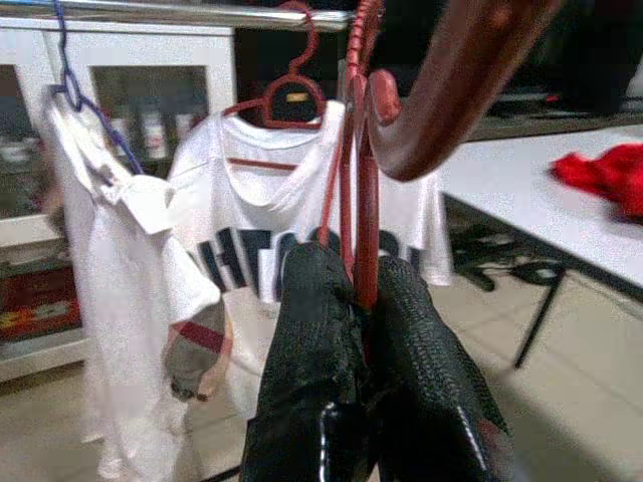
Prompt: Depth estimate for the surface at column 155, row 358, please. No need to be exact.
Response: 51 cm

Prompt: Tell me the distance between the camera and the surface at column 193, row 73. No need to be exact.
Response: 95 cm

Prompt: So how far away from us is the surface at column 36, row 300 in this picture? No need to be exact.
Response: 101 cm

